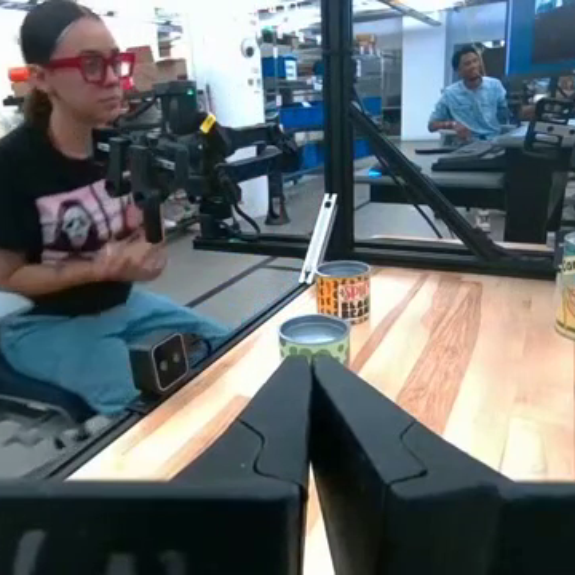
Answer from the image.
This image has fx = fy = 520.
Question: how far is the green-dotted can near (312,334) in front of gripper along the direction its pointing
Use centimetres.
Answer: Approximately 29.9 centimetres

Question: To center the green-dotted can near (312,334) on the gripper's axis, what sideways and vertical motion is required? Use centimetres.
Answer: Right: 2.9 centimetres; down: 13.1 centimetres

